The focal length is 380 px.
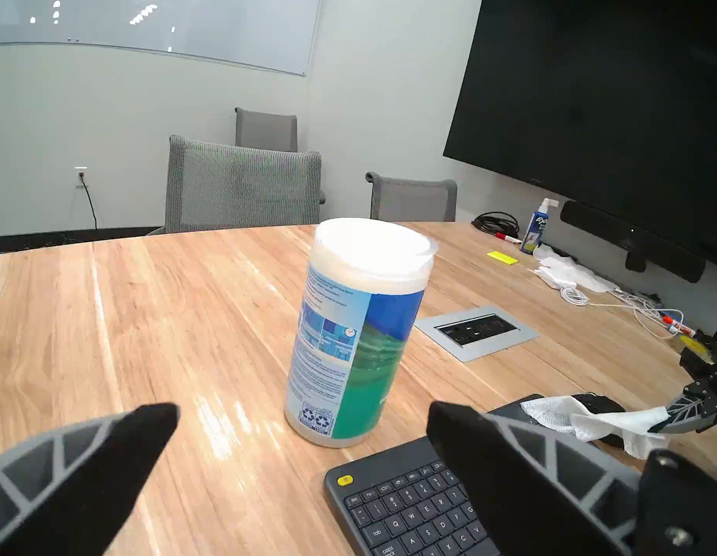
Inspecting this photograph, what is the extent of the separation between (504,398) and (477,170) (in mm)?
1343

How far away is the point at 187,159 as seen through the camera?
984 mm

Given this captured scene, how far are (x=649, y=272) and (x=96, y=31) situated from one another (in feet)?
9.061

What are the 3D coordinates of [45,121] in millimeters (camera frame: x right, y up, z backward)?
(-1719, 915, -1755)

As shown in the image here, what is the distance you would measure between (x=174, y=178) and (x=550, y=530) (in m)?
1.114

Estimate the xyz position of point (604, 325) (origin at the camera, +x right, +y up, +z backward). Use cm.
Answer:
(57.2, -10.5, -86.9)

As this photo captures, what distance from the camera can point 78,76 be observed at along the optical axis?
177.3cm

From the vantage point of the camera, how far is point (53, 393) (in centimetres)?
33.1

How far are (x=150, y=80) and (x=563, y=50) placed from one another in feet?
6.880

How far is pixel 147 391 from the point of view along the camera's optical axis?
0.374 meters

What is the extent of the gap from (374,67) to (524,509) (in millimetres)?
2338

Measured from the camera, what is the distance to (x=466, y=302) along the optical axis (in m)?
0.802

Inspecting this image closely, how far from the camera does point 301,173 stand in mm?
1139

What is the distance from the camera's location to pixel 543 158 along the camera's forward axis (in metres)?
1.317

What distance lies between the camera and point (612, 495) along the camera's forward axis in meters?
0.064

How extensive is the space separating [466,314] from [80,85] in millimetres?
2342

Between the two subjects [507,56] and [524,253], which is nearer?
[524,253]

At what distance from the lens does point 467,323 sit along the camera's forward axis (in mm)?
714

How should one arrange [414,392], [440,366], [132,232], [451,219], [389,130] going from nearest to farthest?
1. [414,392]
2. [440,366]
3. [451,219]
4. [389,130]
5. [132,232]

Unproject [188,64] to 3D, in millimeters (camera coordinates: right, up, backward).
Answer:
(-994, 1306, -2108)

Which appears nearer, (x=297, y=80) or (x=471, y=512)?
(x=471, y=512)

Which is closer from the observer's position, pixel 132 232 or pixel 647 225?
pixel 647 225

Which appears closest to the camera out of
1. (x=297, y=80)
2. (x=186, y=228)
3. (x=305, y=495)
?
(x=305, y=495)
